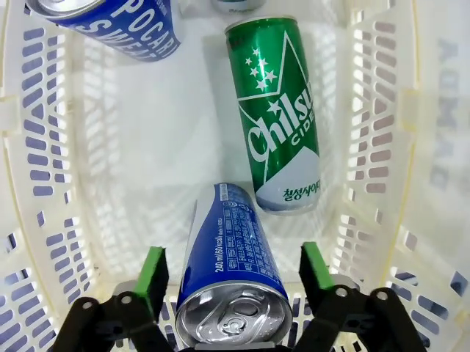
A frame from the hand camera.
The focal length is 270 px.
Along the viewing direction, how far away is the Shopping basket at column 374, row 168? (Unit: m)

Around 0.17m

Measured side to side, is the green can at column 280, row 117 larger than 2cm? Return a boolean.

True

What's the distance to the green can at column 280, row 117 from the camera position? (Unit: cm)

Around 15cm

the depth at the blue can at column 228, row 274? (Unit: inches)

Around 4in

